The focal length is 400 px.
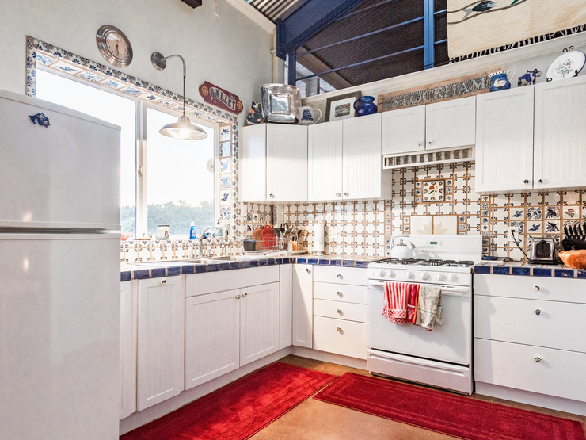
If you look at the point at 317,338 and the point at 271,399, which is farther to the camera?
the point at 317,338

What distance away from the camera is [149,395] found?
2280mm

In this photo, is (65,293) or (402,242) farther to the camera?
(402,242)

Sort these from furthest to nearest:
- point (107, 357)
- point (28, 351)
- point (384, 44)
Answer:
point (384, 44), point (107, 357), point (28, 351)

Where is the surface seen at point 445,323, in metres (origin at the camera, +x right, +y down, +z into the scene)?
(1.06, 0.72, 2.80)

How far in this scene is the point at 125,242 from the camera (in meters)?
2.79

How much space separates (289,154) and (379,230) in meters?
1.12

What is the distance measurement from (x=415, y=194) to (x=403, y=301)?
1155mm

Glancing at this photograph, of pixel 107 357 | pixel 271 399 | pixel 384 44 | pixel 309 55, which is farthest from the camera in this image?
pixel 384 44

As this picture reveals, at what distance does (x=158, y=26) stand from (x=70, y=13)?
725 mm

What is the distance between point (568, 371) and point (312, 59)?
3778mm

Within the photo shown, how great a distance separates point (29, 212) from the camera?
4.85ft

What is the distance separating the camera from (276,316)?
3380mm

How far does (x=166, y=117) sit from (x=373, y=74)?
3741mm

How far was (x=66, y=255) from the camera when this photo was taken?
159cm

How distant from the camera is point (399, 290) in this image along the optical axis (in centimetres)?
289

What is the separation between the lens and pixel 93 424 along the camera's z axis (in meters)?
1.67

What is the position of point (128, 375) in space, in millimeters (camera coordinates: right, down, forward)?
(-894, 845, 2159)

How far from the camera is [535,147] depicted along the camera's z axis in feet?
9.44

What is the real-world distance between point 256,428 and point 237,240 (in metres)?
1.87

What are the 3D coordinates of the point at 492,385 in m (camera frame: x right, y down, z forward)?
(1.37, 1.13, 2.74)

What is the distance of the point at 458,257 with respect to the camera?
330 centimetres

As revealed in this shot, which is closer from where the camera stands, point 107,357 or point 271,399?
point 107,357
